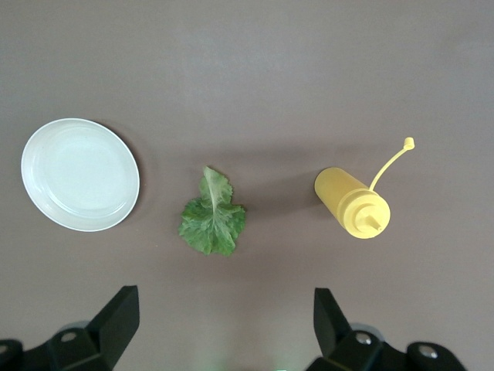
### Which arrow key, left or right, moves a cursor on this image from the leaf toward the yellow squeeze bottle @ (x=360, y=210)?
Right

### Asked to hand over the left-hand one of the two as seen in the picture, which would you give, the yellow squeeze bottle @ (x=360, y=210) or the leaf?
The leaf

